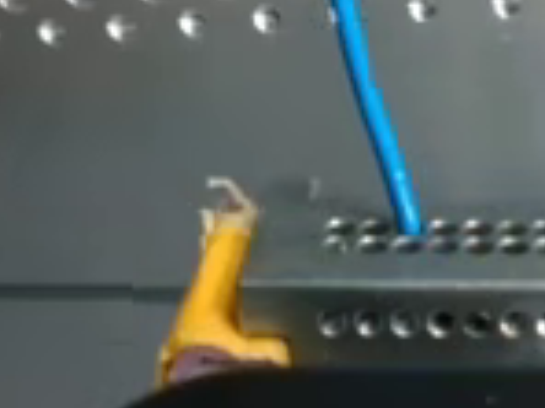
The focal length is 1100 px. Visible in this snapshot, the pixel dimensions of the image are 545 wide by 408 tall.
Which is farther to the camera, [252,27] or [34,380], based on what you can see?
[34,380]

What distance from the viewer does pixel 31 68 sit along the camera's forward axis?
30.1cm

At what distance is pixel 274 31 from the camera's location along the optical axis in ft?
0.888

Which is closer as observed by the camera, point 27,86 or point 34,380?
point 27,86

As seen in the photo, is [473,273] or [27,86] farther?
[27,86]

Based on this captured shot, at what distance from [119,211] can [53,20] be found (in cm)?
5.2

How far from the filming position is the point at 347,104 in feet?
0.876

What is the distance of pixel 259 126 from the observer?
0.913ft

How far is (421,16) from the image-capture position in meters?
0.256

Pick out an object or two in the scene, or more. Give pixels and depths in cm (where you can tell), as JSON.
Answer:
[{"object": "connector", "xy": [443, 277], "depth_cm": 11.2}, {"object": "cable", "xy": [344, 12]}]

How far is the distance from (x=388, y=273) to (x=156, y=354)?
0.201 metres

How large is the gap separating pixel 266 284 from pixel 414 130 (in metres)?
0.153

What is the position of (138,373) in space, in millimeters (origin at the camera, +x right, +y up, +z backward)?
(-36, -46, -312)

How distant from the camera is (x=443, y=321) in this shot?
11.4cm

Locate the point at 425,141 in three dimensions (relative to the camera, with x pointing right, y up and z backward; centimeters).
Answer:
(3.6, 1.5, -26.1)

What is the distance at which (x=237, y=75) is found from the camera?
27.7cm

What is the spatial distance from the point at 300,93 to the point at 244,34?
0.78 inches

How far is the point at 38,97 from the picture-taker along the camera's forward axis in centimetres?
30.2
